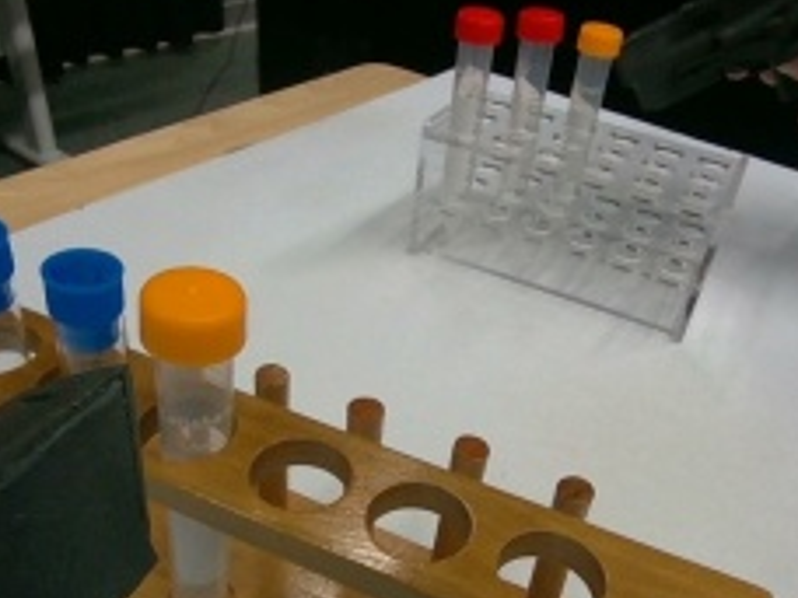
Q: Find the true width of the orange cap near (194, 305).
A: approximately 0.8 in
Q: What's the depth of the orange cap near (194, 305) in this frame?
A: approximately 5.9 in
